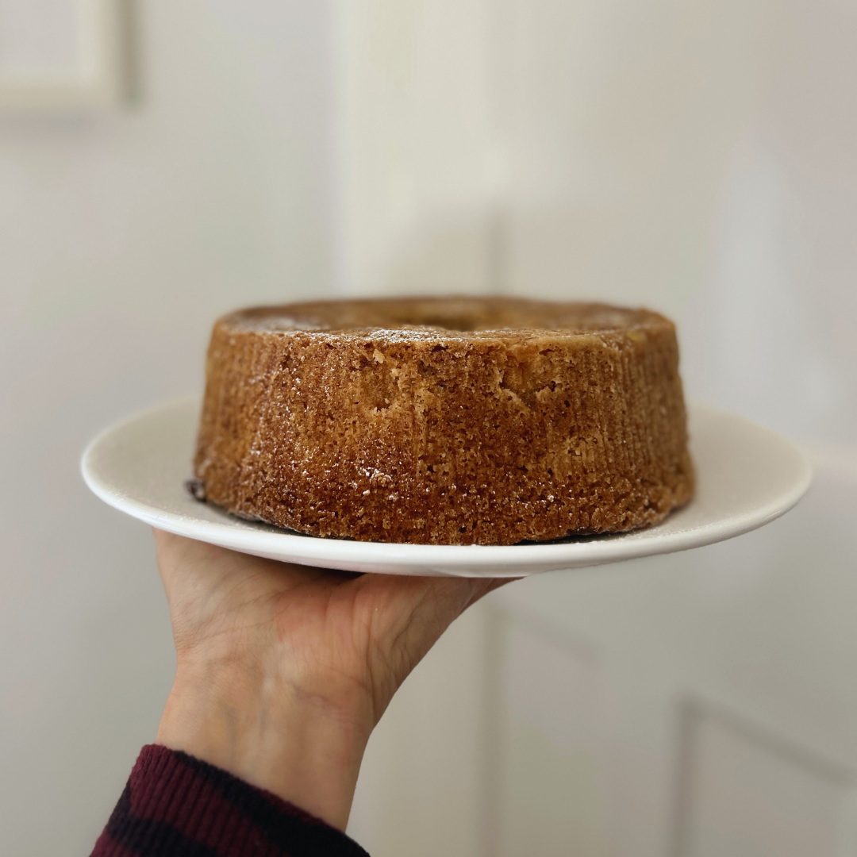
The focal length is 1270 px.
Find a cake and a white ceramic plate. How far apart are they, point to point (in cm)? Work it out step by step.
Cake: pixel (445, 420), depth ≈ 43.5 cm
White ceramic plate: pixel (714, 510), depth ≈ 46.3 cm
Difference in the image plane ≈ 10.4 cm
Depth difference = 46.3 - 43.5 = 2.8 cm
Straight-line distance = sqrt(difference in the image plane^2 + depth difference^2) = sqrt(10.4^2 + 2.8^2) = 10.8 cm
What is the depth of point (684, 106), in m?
0.613
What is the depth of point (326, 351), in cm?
44.6
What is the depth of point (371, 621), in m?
0.471
